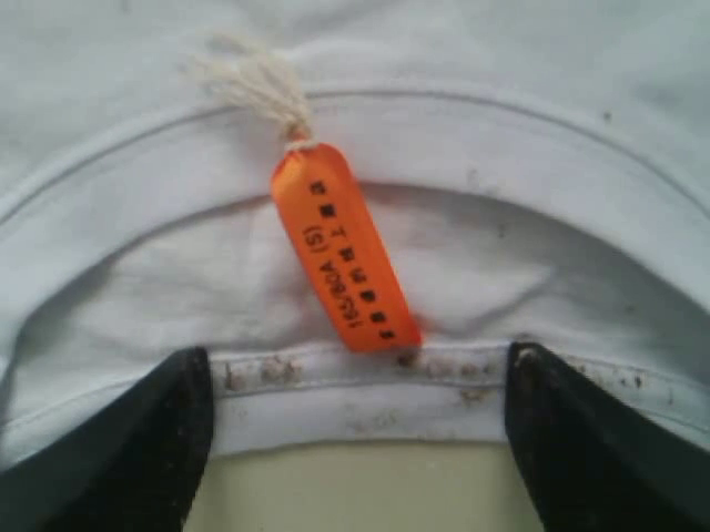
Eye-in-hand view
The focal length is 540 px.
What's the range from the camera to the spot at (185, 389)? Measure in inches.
Approximately 4.0 in.
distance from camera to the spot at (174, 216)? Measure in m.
Approximately 0.114 m.
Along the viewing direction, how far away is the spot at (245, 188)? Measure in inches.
Approximately 4.4 in.
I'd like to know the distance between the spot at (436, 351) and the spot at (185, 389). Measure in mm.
Approximately 53 mm.
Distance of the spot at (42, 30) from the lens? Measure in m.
Approximately 0.103 m.
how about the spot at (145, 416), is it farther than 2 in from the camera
Yes.
